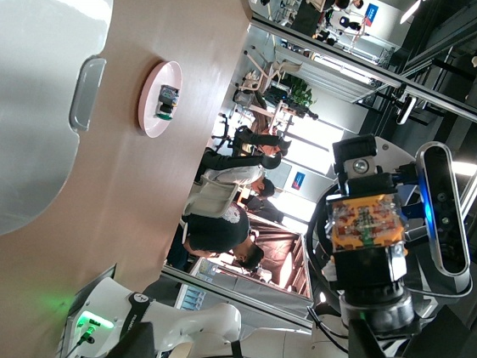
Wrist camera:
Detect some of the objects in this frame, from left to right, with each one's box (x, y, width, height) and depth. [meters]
pink plate: [138, 61, 44, 77]; 0.729 m
white chair: [182, 176, 56, 42]; 2.253 m

